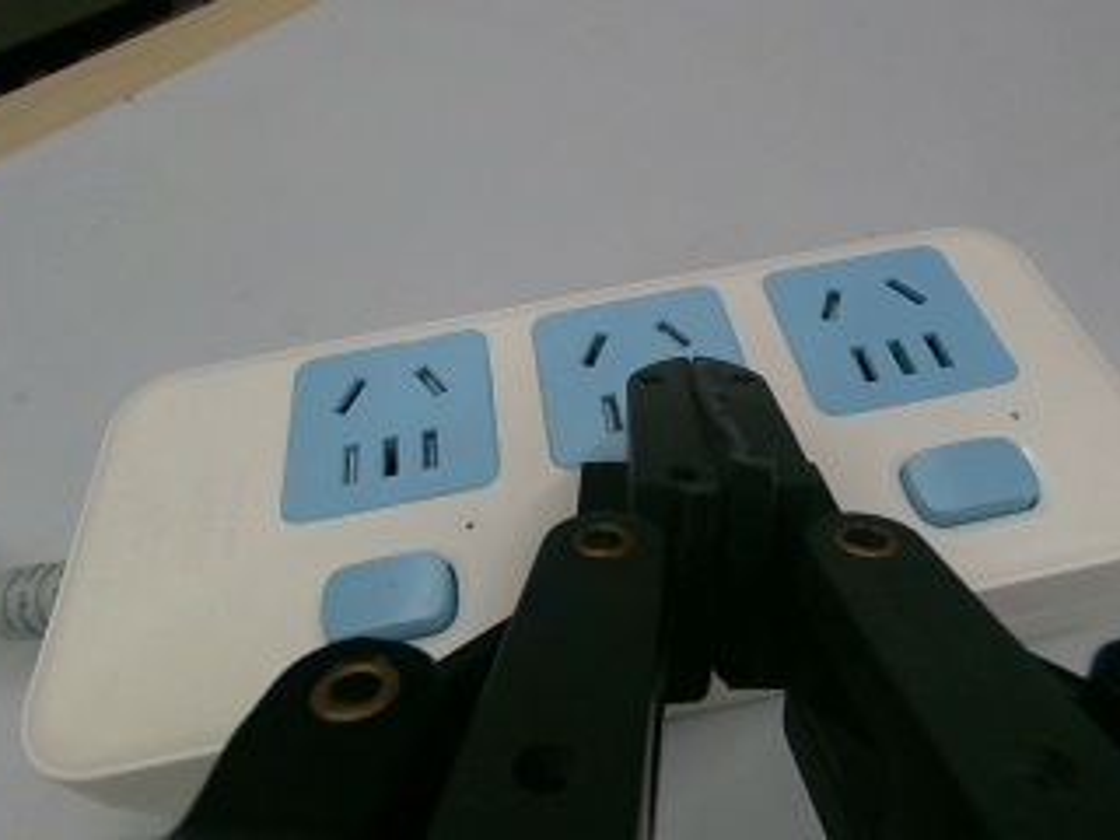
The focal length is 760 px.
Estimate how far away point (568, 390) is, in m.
0.127
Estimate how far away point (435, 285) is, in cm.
18.7
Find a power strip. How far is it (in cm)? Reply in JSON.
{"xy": [334, 484], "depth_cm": 11.9}
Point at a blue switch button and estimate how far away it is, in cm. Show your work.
Position in the image: (967, 481)
Edges: (908, 495), (1031, 467)
Size in pixels = sqrt((1031 - 908)**2 + (495 - 467)**2) = 126 px
Real size ~ 1.9 cm
Depth = focal length * real size / size in pixels = 760 * 1.9 / 126 = 11.5 cm
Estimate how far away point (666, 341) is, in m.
0.132
